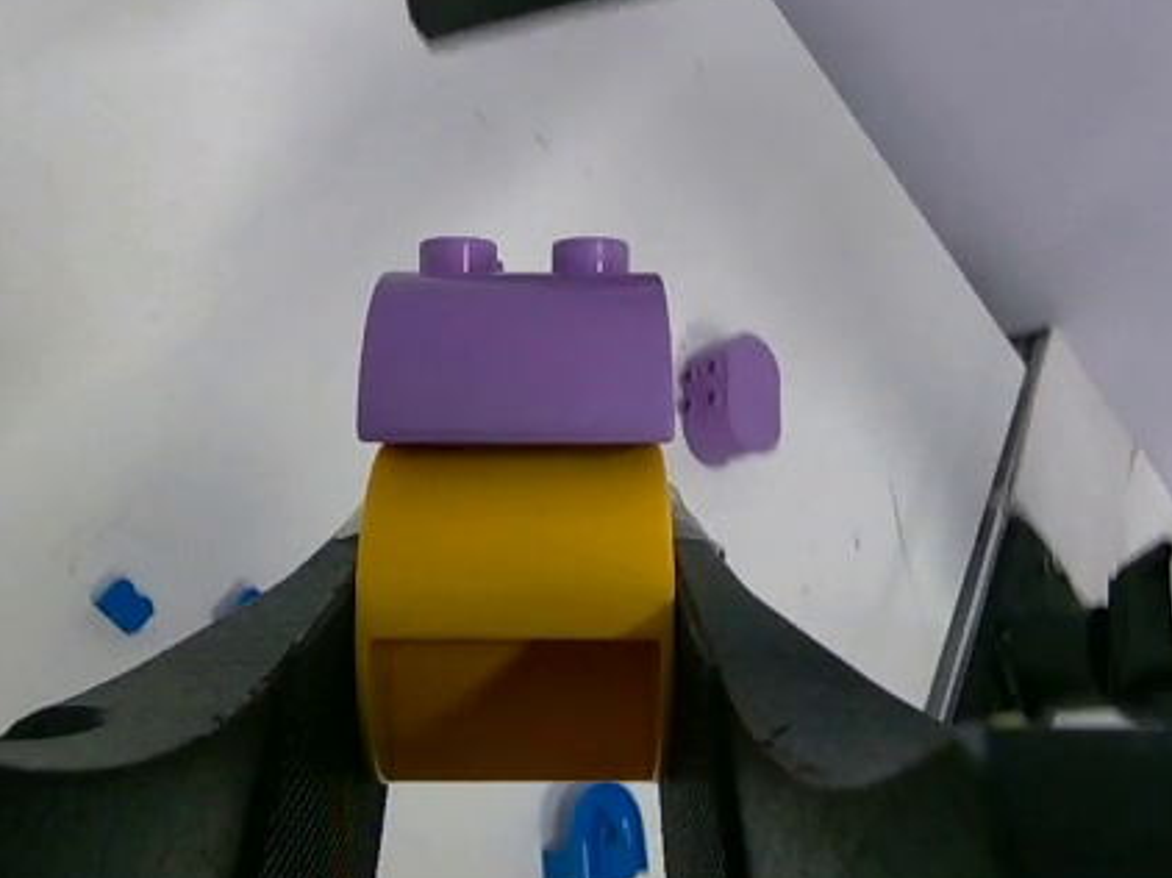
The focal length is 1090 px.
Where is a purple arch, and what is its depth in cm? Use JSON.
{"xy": [731, 398], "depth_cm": 52.3}
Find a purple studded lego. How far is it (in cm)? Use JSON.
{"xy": [515, 357], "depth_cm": 11.1}
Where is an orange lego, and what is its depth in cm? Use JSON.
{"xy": [515, 607], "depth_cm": 10.6}
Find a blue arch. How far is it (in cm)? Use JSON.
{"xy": [601, 834], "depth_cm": 42.3}
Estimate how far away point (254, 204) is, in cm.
41.9
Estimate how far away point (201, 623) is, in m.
0.36
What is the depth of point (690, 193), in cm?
59.9
